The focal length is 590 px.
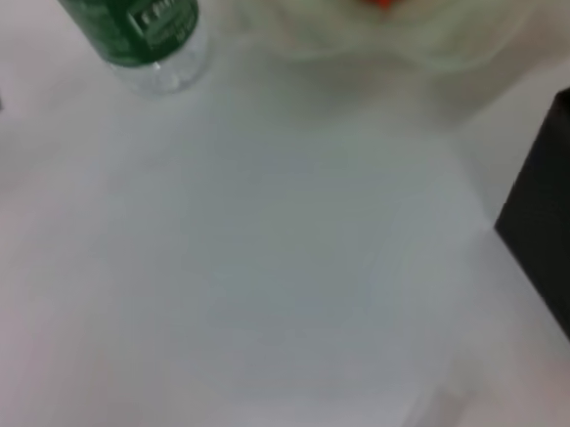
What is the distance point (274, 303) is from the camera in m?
0.282

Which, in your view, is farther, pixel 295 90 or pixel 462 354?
pixel 295 90

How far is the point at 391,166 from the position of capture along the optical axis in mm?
299

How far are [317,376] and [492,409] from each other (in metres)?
0.075

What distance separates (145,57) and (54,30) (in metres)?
0.112

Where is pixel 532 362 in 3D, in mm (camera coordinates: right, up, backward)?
(106, -64, -252)

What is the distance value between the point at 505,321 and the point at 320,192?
0.107 m

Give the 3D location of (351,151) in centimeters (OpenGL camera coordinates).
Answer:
(3.4, 3.2, -30.6)

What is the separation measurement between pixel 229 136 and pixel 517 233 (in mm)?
156

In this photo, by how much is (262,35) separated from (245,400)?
0.195 metres

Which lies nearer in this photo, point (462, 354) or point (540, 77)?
point (462, 354)

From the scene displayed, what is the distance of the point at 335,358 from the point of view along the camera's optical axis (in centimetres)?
26.7

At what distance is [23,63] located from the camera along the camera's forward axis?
36.4 centimetres

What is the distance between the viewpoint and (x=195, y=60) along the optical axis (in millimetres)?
318

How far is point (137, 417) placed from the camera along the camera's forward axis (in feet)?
0.892

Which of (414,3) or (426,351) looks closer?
(426,351)

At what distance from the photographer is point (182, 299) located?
0.290 m

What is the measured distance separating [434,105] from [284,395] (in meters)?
0.165

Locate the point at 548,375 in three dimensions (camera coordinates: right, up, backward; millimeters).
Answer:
(111, -69, -249)

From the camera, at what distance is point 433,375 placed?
257 millimetres

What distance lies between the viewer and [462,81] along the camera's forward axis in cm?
31.0
